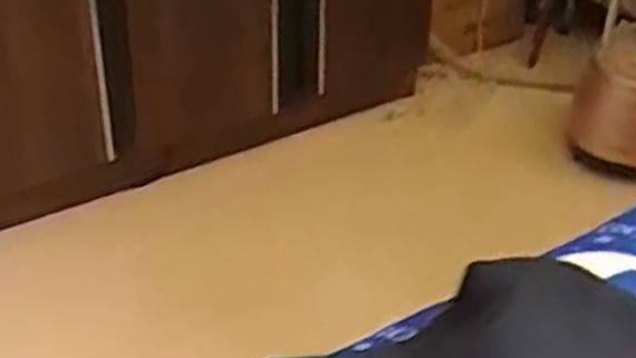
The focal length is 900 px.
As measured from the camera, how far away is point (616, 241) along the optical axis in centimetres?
82.3

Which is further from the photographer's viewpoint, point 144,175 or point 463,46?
point 463,46

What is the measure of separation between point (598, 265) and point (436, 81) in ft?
4.335

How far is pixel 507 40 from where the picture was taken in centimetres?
235.5

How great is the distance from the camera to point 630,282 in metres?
0.781

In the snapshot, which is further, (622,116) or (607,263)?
(622,116)

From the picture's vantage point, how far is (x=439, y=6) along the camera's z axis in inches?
84.22

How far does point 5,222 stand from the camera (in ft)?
4.921

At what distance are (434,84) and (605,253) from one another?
130.4 centimetres

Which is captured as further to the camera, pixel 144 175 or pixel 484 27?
pixel 484 27

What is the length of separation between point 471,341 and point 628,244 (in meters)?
0.316

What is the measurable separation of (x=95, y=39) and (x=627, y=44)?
1061 millimetres

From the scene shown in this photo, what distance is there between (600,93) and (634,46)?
4.49 inches

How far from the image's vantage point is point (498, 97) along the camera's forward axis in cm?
205.2

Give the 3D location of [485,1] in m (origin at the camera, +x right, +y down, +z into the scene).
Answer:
(0.418, -0.442, 2.241)

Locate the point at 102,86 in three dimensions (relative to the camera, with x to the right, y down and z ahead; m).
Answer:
(-0.378, -0.162, 1.563)

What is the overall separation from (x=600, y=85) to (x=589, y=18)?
665 millimetres

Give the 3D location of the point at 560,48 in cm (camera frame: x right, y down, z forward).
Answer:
(64.6, -34.8, 240.0)

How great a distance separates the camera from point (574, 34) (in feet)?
7.950

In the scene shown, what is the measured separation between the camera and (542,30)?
2.380 meters

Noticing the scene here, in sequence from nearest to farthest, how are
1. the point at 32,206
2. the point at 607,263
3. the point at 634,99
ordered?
1. the point at 607,263
2. the point at 32,206
3. the point at 634,99

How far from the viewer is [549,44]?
2392mm

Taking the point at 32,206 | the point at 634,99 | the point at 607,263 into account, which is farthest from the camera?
the point at 634,99
